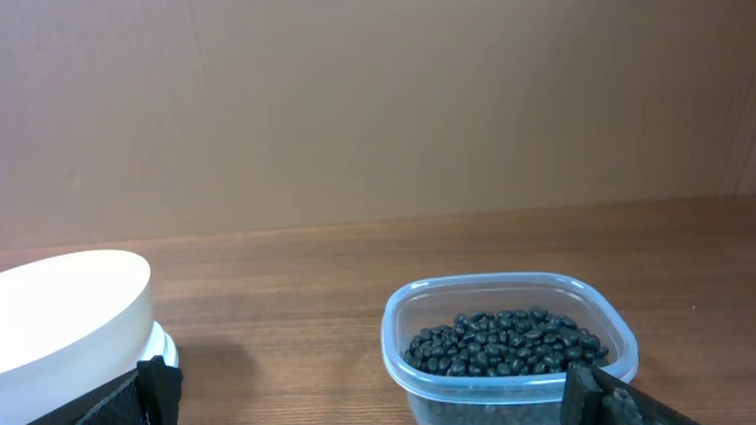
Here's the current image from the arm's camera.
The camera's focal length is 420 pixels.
TCP correction for the bowl at (x=472, y=408) (centimeters; use signs: + is right and up): 6.1, -13.5
fingertips to the bowl at (x=472, y=408) along approach axis (centimeters): 11.7
